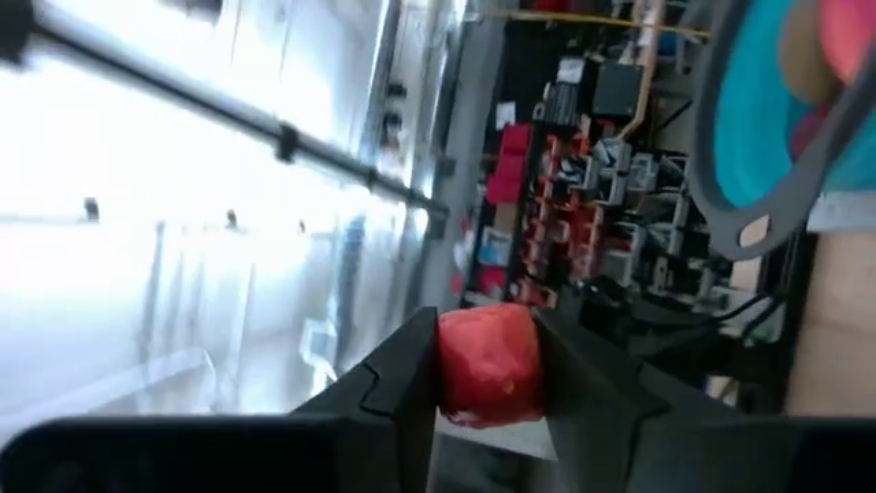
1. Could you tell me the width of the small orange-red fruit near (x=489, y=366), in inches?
Somewhere near 0.8 inches.
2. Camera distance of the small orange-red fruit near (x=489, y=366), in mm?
Its depth is about 86 millimeters.
